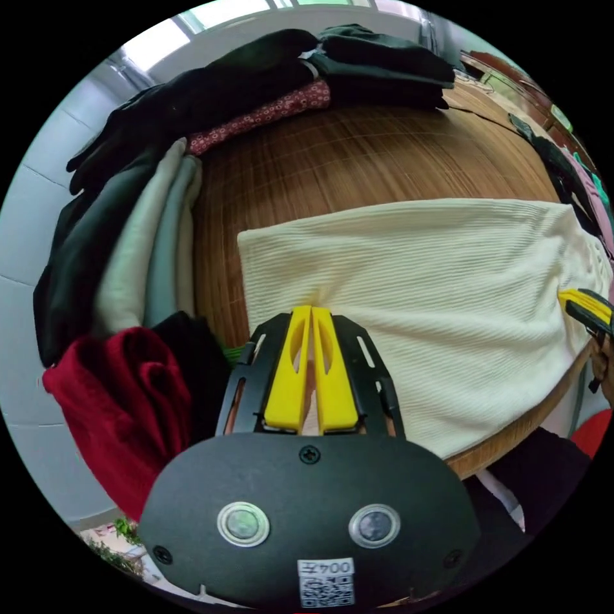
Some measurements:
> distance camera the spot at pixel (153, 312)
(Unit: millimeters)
about 156 mm
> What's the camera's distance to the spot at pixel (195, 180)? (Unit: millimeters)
about 256 mm
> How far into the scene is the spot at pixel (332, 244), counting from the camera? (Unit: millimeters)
about 181 mm
